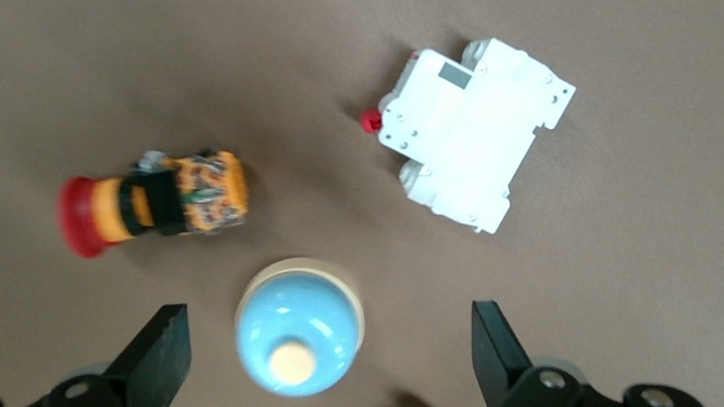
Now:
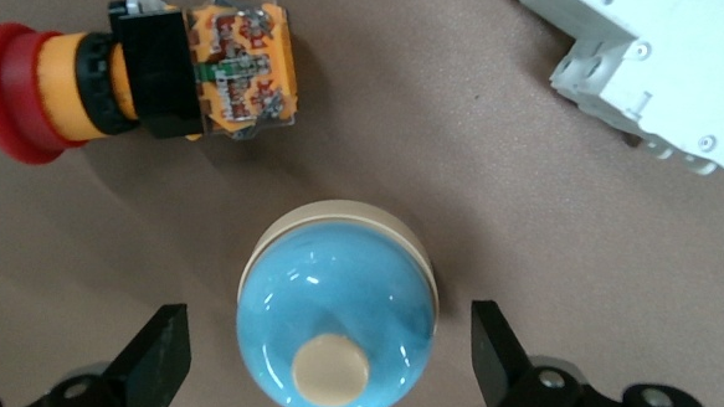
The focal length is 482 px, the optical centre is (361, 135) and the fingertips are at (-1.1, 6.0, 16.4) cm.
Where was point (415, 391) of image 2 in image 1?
[348, 372]
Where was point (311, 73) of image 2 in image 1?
[255, 184]
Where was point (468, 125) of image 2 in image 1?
[354, 207]
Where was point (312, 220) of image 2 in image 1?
[278, 273]
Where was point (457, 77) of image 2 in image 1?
[344, 179]
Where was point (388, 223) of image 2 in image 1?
[323, 270]
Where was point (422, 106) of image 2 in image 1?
[325, 198]
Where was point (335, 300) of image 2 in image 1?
[294, 321]
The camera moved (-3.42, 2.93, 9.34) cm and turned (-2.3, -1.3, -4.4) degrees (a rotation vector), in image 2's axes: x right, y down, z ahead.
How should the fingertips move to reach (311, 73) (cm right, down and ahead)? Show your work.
Match in image 1: (255, 184)
Lens distortion: small
Corrected for the turn = (255, 184) rotated by (2.3, 1.3, 4.4) degrees = (264, 157)
Shift in y = 157 - 73 = 84 px
Pixels from centre = 157 - 135 = 22 px
Depth = (focal length · move down - pixels from centre · move ahead) / shift = (482 · 2.93 - 22 · 9.34) / 84 = (1412.26 - 205.48) / 84 = 1206.78 / 84 = 14.4 cm
Right of the camera = (x - centre x) · depth / focal length = (311 - 361) · 14.4 / 482 = -1.5 cm
Down from the camera = (y - centre y) · depth / focal length = (73 - 135) · 14.4 / 482 = -1.9 cm
From the fingertips = (right, down, depth) - fingertips = (-1.5, -1.9, 14.4) - (-1.1, 6.0, 16.4) = (-0.4, -7.9, -2.0) cm
Between the fingers? no
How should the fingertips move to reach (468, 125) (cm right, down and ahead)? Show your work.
Match in image 1: (354, 207)
Lens distortion: small
Corrected for the turn = (354, 207) rotated by (2.3, 1.3, 4.4) degrees = (360, 187)
Shift in x = 360 - 468 = -108 px
Pixels from centre = 360 - 361 = -1 px
Depth = (focal length · move right - pixels from centre · move ahead) / shift = (482 · (-3.42) - (-1) · 9.34) / (-108) = (-1648.44 - (-9.34)) / (-108) = -1639.1 / (-108) = 15.2 cm
Right of the camera = (x - centre x) · depth / focal length = (468 - 361) · 15.2 / 482 = 3.4 cm
Down from the camera = (y - centre y) · depth / focal length = (125 - 135) · 15.2 / 482 = -0.3 cm
From the fingertips = (right, down, depth) - fingertips = (3.4, -0.3, 15.2) - (-1.1, 6.0, 16.4) = (4.5, -6.3, -1.2) cm
Between the fingers? no
